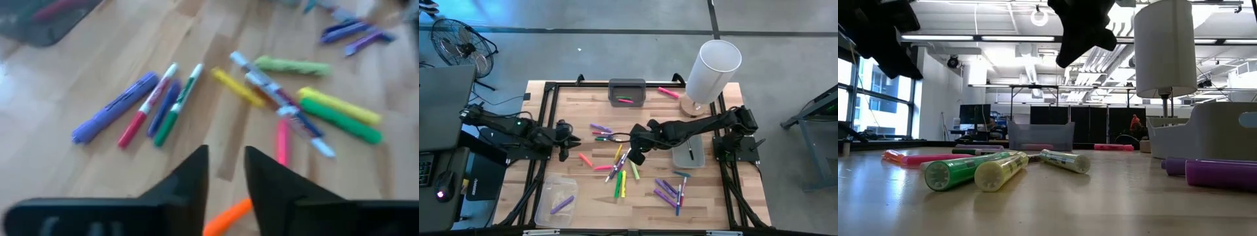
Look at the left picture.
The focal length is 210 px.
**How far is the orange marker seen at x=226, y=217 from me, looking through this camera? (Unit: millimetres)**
The orange marker seen at x=226, y=217 sits about 214 mm away.

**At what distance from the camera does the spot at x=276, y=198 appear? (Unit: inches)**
It's 2.7 in away.

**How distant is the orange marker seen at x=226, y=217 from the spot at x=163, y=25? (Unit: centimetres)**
They're about 29.7 cm apart.

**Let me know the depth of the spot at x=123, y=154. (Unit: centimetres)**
23.2 cm.

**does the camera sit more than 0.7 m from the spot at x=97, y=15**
nope

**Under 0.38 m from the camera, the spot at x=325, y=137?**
yep

